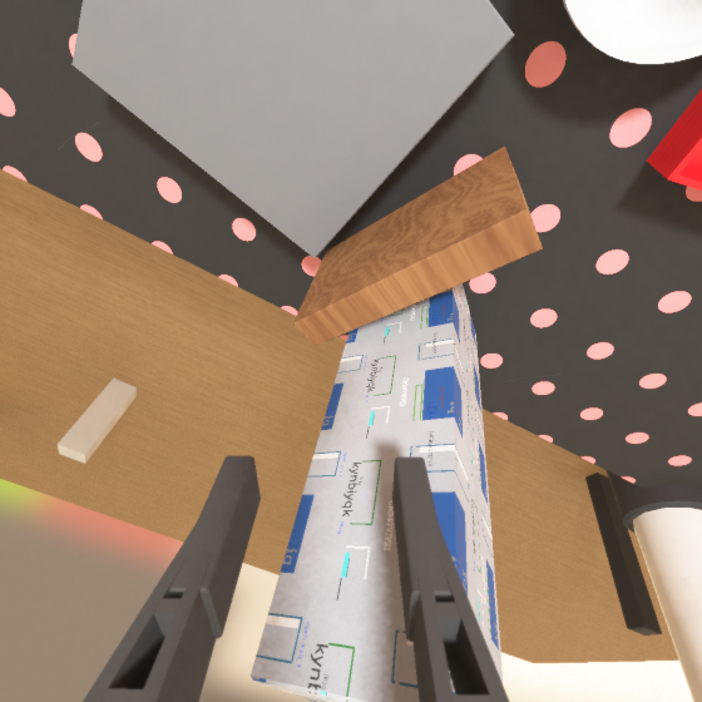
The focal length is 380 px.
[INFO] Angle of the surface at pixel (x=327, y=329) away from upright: 90°
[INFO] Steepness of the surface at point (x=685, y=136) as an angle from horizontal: 90°
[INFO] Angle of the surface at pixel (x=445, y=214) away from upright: 0°
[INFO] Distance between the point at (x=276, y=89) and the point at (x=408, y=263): 0.106 m
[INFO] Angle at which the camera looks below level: 45°
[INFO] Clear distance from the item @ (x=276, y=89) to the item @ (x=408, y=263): 0.009 m
